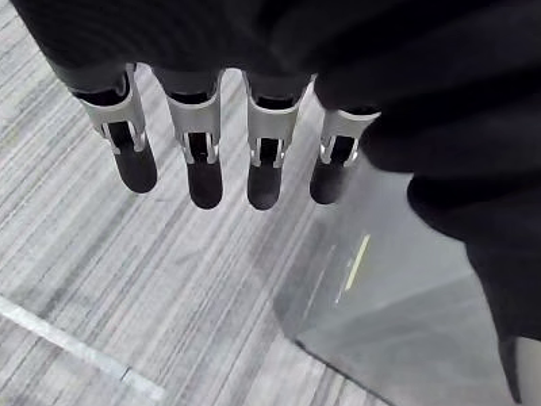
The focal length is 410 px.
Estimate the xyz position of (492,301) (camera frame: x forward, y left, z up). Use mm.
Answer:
(67, -38, -17)

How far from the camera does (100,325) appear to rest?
565mm

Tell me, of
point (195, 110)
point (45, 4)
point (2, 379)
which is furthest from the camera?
point (2, 379)

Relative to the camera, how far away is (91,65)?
89 mm

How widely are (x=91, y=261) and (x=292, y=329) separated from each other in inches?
12.94

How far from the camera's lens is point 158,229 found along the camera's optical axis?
654 mm

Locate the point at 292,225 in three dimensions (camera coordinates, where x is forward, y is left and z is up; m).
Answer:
(0.740, -0.040, -0.042)

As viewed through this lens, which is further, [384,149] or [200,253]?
[200,253]

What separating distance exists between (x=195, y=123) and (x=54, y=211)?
55.0 cm

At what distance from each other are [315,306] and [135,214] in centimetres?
32.7

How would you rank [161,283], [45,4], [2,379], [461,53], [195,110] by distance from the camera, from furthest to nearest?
[161,283]
[2,379]
[195,110]
[45,4]
[461,53]

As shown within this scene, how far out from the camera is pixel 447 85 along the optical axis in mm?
53

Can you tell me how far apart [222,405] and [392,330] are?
0.908 ft

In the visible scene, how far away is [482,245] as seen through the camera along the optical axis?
61mm

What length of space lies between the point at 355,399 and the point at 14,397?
1.615 ft

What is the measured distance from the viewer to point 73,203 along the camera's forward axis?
62.7 centimetres

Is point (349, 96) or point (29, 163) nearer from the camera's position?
point (349, 96)

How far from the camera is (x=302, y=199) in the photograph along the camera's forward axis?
0.771 metres

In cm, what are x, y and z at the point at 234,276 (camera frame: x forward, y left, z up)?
(66.2, 6.0, -12.2)

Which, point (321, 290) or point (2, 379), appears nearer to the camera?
point (2, 379)

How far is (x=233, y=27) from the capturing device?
0.233 ft

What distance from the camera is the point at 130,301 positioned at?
592 mm

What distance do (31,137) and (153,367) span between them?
393 mm
